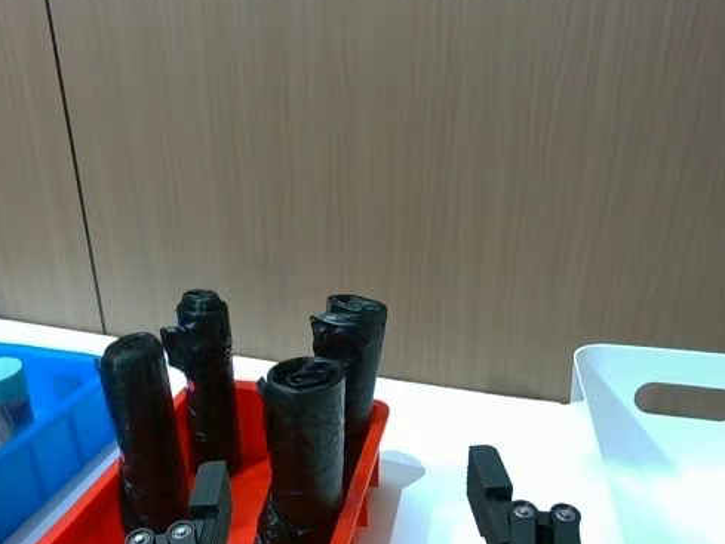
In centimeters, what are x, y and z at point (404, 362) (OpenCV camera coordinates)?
(4.5, 10.0, 64.5)

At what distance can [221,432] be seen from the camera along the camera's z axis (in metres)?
0.471

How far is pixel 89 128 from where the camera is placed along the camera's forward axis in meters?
0.652

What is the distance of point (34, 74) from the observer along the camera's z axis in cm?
64.6

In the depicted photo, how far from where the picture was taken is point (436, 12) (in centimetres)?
52.3

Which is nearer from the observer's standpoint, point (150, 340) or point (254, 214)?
point (150, 340)

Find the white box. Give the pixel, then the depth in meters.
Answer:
(694, 525), 0.450 meters

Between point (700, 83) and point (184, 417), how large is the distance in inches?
19.79

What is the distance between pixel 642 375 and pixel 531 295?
0.447 ft

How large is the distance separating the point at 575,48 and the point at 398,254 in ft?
0.806

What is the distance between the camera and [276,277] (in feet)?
2.140

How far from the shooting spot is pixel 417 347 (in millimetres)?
634

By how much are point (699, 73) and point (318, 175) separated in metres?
0.344

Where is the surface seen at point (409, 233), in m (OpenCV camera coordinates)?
(0.047, -0.039, 0.596)

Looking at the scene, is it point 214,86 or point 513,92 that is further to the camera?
point 214,86

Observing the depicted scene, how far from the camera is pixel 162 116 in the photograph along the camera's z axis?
0.624 meters

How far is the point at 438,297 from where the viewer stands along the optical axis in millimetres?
610

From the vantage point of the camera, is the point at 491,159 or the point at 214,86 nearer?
the point at 491,159
